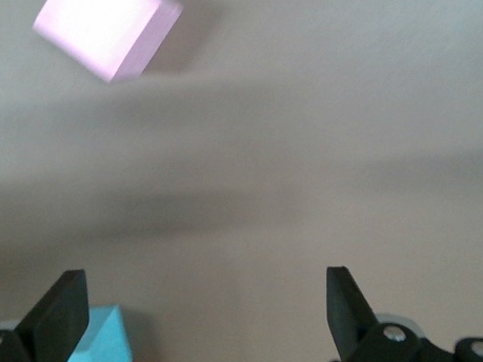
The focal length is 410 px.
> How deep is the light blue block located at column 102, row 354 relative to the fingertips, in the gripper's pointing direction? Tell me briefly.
15.2 cm or so.
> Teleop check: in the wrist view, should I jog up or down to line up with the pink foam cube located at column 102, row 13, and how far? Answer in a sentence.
Jog 11.8 cm up.
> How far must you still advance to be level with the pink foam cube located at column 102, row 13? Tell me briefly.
About 10.4 cm, forward only.
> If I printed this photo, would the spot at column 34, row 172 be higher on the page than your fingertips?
Yes.
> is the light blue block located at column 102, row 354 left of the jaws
Yes.
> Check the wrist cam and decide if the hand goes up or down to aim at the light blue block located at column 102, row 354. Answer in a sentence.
Nudge it down.
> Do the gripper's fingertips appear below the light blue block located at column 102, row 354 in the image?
No.
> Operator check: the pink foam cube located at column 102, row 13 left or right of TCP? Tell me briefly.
Confirmed: left.
